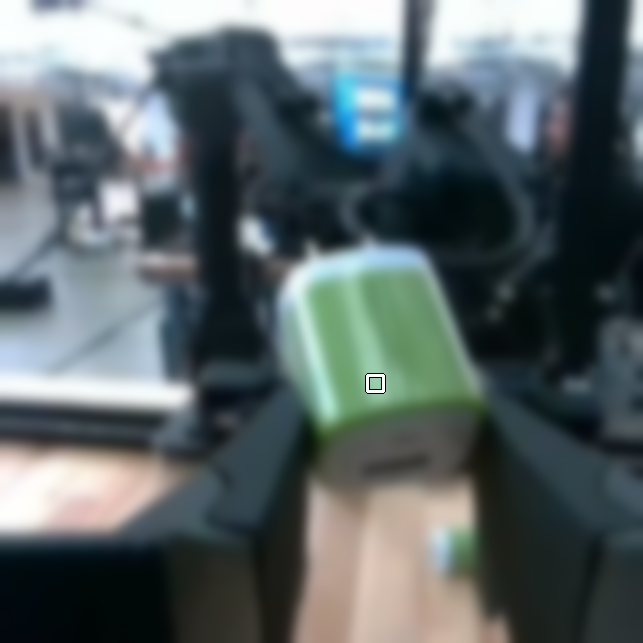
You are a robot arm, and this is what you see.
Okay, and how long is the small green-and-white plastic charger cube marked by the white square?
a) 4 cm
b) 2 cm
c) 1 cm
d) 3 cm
a
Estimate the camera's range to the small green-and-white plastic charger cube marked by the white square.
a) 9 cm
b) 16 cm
a
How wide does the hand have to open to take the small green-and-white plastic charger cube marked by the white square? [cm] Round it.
3 cm
